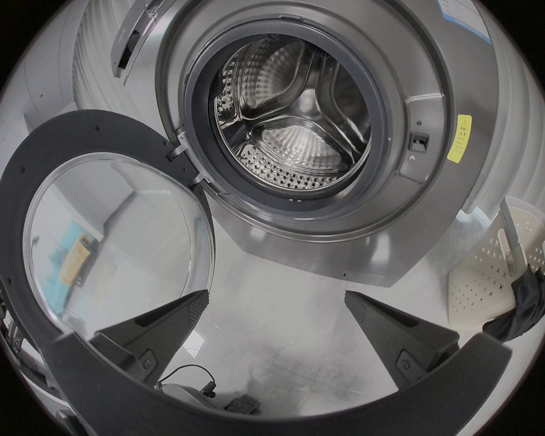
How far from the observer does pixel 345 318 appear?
1.253 ft

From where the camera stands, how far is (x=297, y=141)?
447 mm

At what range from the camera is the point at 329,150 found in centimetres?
42.0

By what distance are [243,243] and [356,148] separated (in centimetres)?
49.4

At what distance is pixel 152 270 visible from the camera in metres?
0.800

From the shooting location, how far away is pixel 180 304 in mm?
67

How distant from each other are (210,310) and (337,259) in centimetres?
54.0

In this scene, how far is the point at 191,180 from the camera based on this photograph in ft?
0.952

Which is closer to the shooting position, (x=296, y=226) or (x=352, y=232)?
(x=352, y=232)

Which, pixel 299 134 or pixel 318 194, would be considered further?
pixel 299 134

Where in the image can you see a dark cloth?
(520, 309)

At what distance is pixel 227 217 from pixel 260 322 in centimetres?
37.7

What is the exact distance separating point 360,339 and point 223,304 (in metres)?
0.507

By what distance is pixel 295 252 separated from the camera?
1.364ft

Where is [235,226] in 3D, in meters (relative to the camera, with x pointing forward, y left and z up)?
(0.452, 0.117, -0.027)

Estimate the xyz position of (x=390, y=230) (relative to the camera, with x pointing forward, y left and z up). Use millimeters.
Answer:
(205, -194, -21)

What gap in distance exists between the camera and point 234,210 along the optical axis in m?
0.372

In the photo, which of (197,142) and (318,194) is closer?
(197,142)
